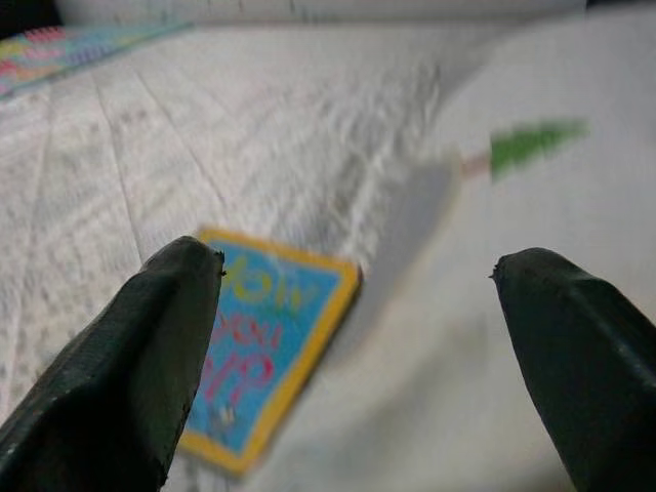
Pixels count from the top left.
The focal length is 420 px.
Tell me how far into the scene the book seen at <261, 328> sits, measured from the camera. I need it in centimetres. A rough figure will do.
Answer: roughly 31 centimetres
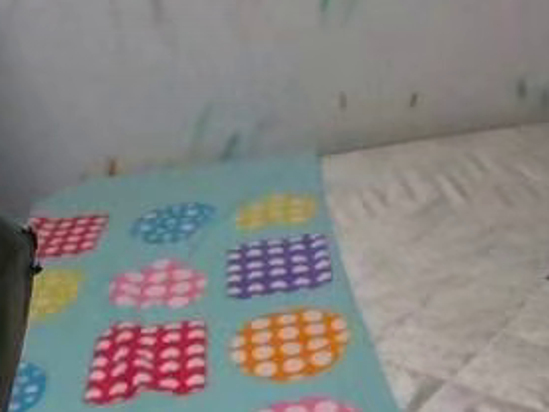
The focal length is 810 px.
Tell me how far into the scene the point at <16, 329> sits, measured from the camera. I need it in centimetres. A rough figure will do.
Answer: roughly 10 centimetres
